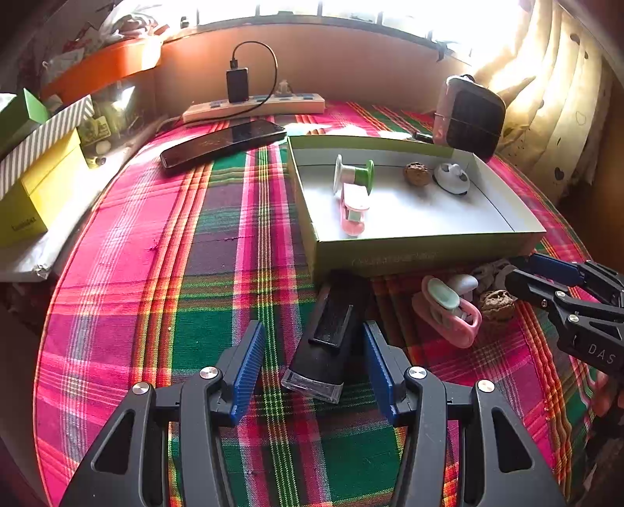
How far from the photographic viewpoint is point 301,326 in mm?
129

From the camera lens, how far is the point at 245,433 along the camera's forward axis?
3.59 inches

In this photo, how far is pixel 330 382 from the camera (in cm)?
9.3

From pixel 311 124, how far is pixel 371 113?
0.574ft

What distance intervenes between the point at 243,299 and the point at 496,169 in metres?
0.46

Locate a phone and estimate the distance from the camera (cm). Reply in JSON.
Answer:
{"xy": [222, 142], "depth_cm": 24.6}

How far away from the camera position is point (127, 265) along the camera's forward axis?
145 millimetres

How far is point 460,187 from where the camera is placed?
21.7 cm

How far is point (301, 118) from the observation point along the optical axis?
13.35 inches

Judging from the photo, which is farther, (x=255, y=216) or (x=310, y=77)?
(x=310, y=77)

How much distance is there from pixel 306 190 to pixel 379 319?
0.13 m

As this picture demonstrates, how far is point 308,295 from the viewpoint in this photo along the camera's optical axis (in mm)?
141

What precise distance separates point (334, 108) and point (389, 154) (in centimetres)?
25.7

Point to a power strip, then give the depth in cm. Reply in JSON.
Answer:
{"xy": [295, 105], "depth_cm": 34.8}

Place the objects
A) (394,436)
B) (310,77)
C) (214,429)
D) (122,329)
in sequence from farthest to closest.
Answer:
1. (310,77)
2. (122,329)
3. (394,436)
4. (214,429)

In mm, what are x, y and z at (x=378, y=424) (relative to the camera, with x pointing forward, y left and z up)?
(96, -33, -79)

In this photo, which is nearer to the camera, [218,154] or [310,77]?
[218,154]

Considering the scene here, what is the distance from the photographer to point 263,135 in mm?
259

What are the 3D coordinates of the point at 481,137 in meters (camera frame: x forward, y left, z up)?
(0.259, -0.257, 0.194)

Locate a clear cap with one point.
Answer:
(313, 385)
